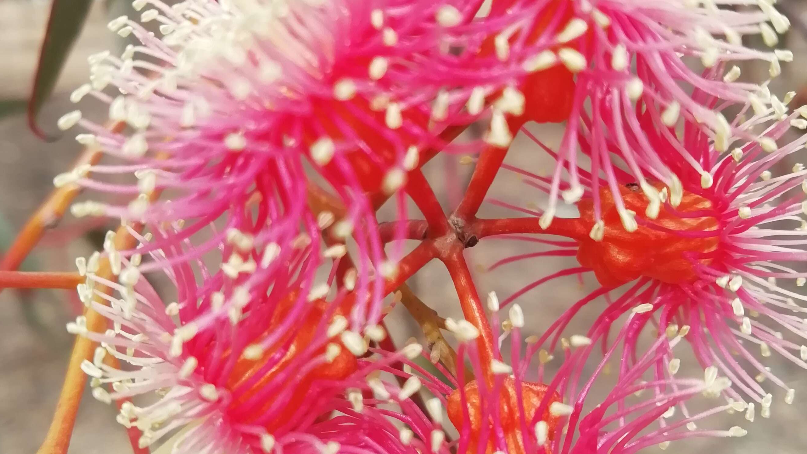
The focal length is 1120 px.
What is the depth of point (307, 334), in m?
0.093
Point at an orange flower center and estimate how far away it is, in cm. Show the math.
Location: (649, 239)
Endpoints: (577, 247), (718, 233)
Span in pixels = √((718 − 577)² + (247 − 233)²) = 142 px
Physical span ≈ 1.2 cm
Distance from the camera = focal length × physical span ÷ span in pixels = 1120 × 1.2 ÷ 142 = 9.5 cm
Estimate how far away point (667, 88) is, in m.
0.092
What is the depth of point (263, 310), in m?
0.093
